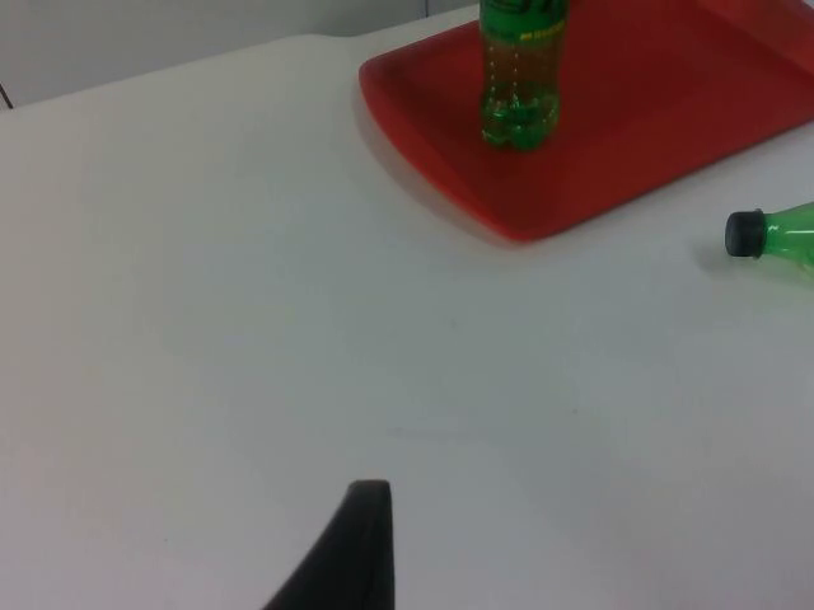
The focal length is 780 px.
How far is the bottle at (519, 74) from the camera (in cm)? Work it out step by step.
Actual span ~ 5.2 cm
Endpoints: (485, 74), (556, 74)
Apparent span = 556 - 485 = 71 px
Distance from the camera = focal length * actual span / apparent span = 780 * 5.2 / 71 = 57.1 cm
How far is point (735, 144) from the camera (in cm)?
60.1
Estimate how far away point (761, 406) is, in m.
0.46
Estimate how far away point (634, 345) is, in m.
0.49
